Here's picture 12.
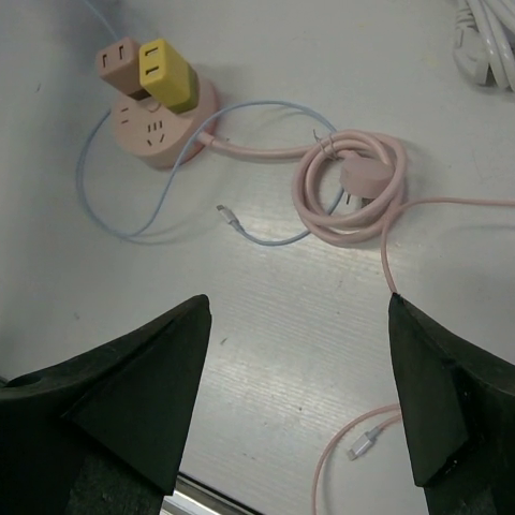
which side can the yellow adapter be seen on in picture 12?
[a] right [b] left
b

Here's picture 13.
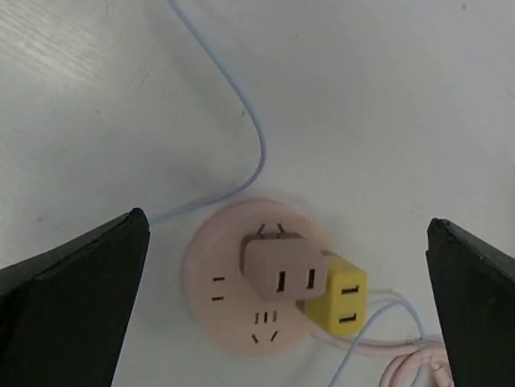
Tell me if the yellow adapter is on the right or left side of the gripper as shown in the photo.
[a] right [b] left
a

